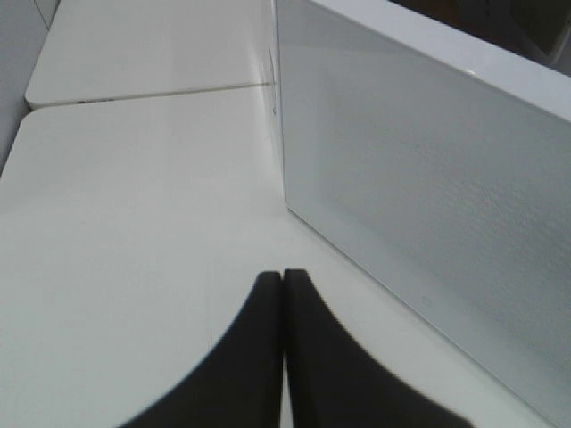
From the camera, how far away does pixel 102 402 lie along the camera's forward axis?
0.379 meters

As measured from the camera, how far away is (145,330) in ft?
1.378

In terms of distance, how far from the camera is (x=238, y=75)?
2.256 feet

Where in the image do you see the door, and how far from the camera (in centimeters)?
(428,205), 31.0 centimeters

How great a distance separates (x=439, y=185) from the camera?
29.0 cm

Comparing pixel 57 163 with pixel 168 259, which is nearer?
pixel 168 259

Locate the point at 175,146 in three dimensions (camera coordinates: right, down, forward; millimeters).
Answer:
(-145, -64, 588)

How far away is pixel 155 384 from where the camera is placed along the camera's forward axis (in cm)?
38.7

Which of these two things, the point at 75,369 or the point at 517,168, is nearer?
the point at 517,168

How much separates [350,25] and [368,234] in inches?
7.41

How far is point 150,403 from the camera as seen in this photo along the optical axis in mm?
377

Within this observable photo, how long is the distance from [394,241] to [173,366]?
0.225m

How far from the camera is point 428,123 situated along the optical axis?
10.54 inches

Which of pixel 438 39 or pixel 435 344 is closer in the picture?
pixel 438 39

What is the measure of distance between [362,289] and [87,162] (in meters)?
0.385

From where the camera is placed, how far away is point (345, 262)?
457 millimetres

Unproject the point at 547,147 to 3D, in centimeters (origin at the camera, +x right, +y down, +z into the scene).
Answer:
(13.0, -2.3, 21.9)

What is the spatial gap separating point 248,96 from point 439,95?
43.3cm
